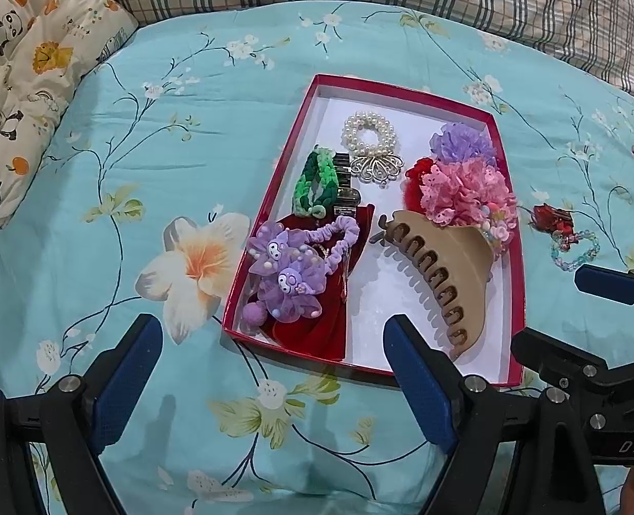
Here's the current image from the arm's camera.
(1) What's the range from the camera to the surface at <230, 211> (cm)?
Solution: 26 centimeters.
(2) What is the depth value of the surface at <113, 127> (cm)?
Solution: 30 centimeters.
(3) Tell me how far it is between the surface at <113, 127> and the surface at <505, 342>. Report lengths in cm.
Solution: 46 centimeters.
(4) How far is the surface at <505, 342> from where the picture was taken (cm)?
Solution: 21 centimeters.
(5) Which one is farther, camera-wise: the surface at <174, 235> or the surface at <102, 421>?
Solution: The surface at <174, 235>.
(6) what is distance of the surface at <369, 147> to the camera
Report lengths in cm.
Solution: 28 centimeters.
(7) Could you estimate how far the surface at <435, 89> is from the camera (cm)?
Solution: 33 centimeters.
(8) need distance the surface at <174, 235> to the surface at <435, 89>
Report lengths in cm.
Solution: 34 centimeters.
